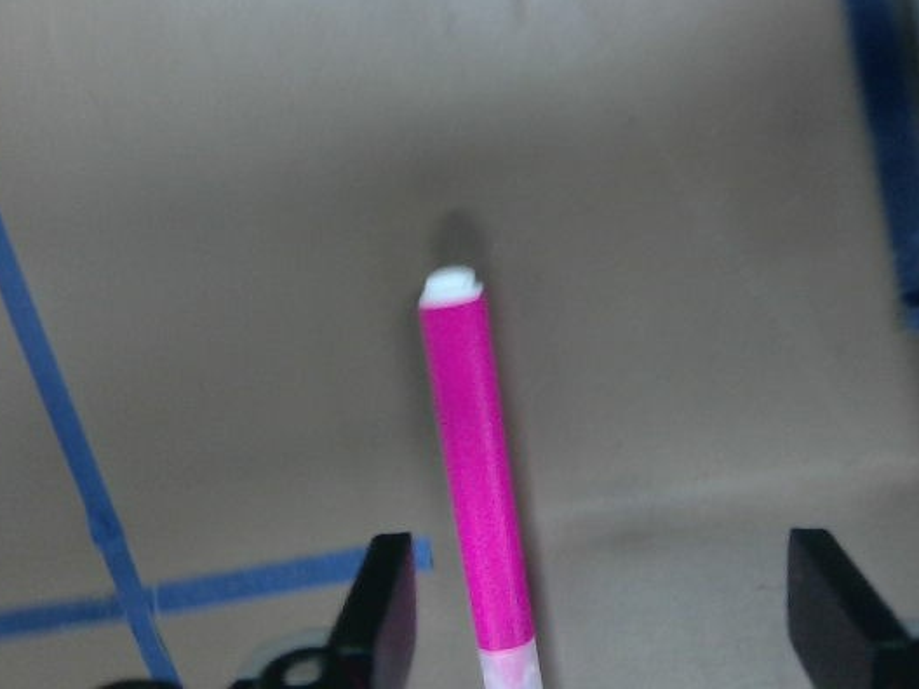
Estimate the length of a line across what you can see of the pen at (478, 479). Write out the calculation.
Actual size ≈ 1.8 cm
Edge pixels: (447, 484), (511, 475)
Apparent size = √((511 − 447)² + (484 − 475)²) = 65 px
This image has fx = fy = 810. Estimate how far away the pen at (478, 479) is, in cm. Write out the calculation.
Depth = focal length × actual size ÷ apparent size = 810 × 1.8 ÷ 65 = 22.4 cm
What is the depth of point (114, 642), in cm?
26.5
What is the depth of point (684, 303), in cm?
20.4
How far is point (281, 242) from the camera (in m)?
0.219
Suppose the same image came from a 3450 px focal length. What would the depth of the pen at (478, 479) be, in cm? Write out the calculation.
Depth = focal length × actual size ÷ apparent size = 3450 × 1.8 ÷ 65 = 95.5 cm
